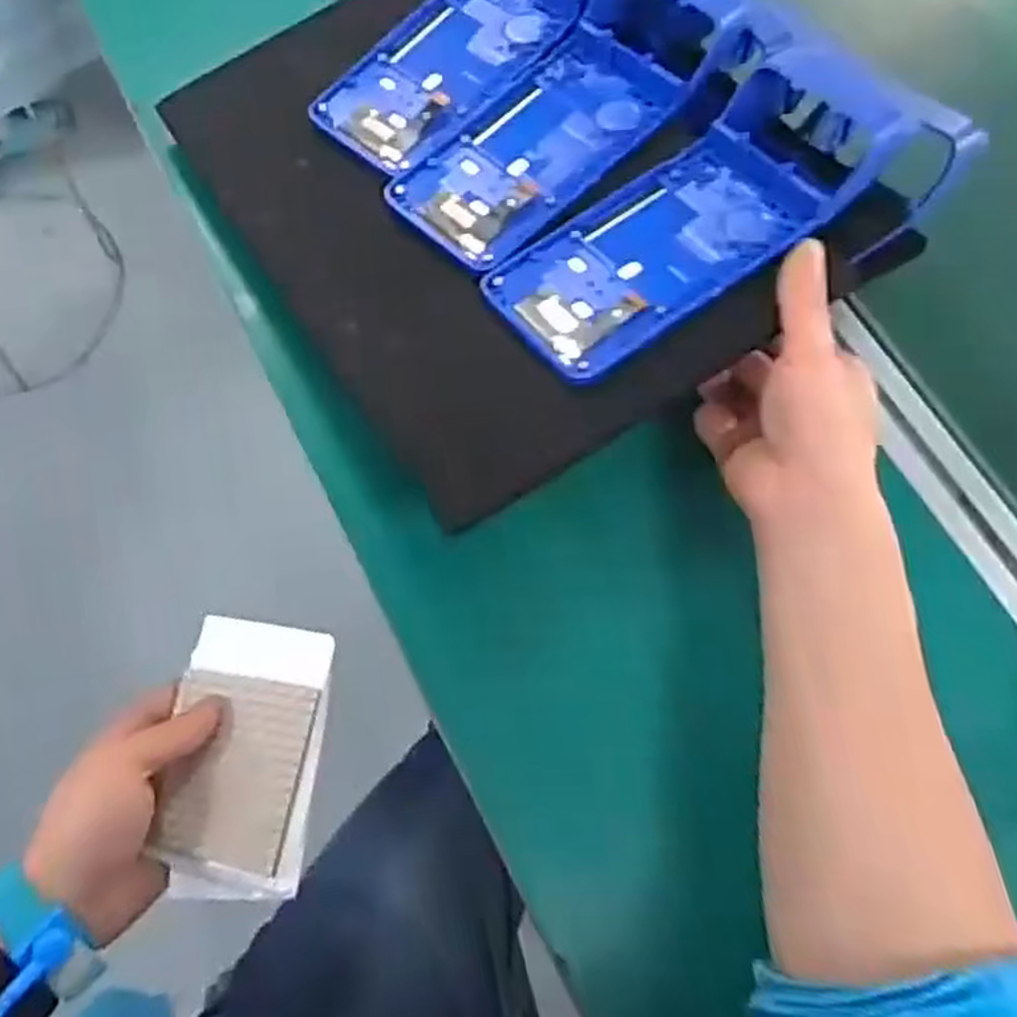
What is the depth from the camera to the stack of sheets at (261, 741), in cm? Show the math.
Edges: (265, 622), (218, 901)
Real span parallel to the image plane ≈ 14.2 cm
Span in the image = √((265 - 218)² + (901 - 622)²) = 283 px
Focal length ≈ 910 px
Depth = focal length × real span / span in the image = 910 × 14.2 / 283 = 45.7 cm
